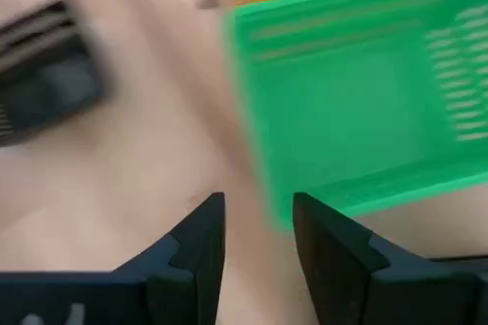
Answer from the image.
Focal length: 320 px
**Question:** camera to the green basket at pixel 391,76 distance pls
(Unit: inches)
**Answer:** 9 in

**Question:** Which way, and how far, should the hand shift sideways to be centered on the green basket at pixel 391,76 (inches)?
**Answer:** Right by 4 in

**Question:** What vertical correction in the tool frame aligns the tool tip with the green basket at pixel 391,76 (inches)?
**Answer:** Up by 1 in

